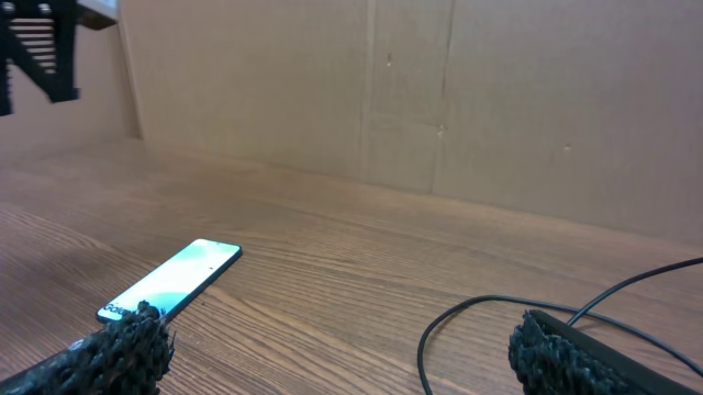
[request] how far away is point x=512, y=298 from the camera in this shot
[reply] Around 0.388 metres
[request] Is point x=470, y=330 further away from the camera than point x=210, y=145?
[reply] No
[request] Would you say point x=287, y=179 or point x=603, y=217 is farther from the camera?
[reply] Point x=287, y=179
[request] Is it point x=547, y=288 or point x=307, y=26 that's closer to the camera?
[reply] Point x=547, y=288
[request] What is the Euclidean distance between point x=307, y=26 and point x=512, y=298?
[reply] Around 0.556 metres
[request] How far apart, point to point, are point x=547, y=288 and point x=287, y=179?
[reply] Around 0.491 metres
